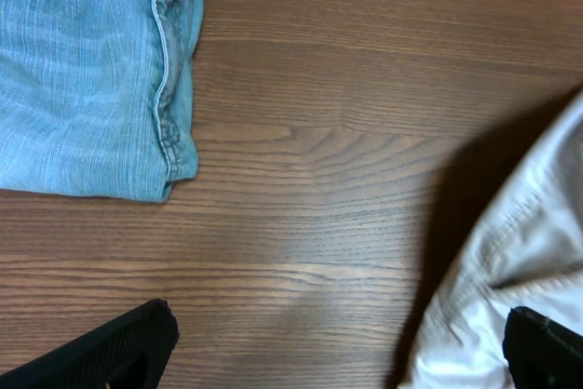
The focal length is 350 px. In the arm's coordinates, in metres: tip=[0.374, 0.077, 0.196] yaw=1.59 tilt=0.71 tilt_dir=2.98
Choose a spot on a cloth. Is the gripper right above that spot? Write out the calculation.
Cloth: pixel (93, 82)
Spot straight below the gripper: (301, 293)
Gap right in the picture ≈ -0.169 m
Gap up in the picture ≈ 0.157 m
Picture right, in the arm's axes = (cos(yaw), sin(yaw)) = (cos(1.59), sin(1.59)) = (-0.019, 1.000)
Picture up, in the arm's axes = (-sin(yaw), cos(yaw)) = (-1.000, -0.019)
Move = gap right * picture right + gap up * picture up = -0.169 * (-0.019, 1.000) + 0.157 * (-1.000, -0.019) = (-0.154, -0.172) m
Goal = tip + move = (0.374, 0.077) + (-0.154, -0.172) = (0.220, -0.095) m
Distance to move = sqrt((-0.154)^2 + (-0.172)^2) = 0.231 m
Lined up (within 0.02 m)? 0.231 >= 0.02, so no
